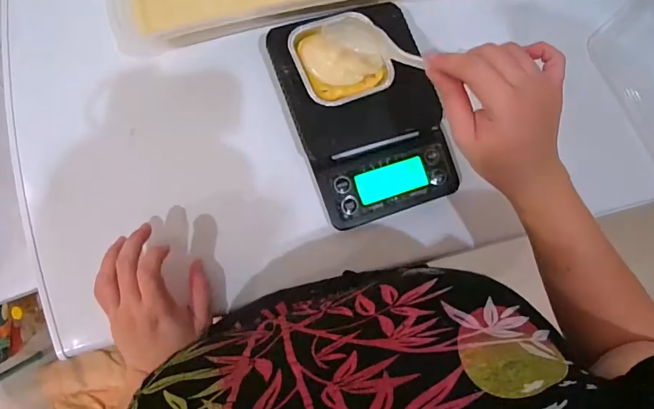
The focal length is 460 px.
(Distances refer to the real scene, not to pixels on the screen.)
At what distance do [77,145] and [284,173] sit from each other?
201mm

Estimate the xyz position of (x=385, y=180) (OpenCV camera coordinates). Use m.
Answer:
(0.052, -0.022, 0.408)

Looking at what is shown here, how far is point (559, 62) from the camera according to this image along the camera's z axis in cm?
29.1

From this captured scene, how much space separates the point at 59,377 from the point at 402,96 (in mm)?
1178

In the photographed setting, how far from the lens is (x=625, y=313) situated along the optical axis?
0.960ft

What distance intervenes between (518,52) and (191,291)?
1.033 ft

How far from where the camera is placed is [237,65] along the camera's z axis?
0.413 meters

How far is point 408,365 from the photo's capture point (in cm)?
21.4

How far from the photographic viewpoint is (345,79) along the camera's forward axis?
14.46 inches

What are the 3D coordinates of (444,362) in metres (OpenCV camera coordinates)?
(0.059, 0.077, 0.212)

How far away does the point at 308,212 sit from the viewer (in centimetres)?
41.3

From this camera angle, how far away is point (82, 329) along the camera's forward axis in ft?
1.242

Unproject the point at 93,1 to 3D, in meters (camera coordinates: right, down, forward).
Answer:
(-0.235, -0.223, 0.398)

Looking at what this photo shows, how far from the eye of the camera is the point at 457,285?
0.857 feet

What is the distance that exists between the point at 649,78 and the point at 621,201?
18.1 centimetres

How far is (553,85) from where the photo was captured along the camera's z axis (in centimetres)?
28.6

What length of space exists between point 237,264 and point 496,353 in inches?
9.96
